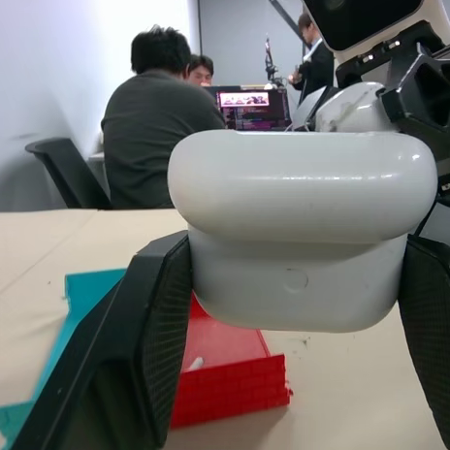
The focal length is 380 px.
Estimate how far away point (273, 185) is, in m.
0.08
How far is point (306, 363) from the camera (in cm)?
34.5
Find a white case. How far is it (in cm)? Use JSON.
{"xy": [302, 194], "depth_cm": 7.5}
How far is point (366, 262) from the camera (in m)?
0.09
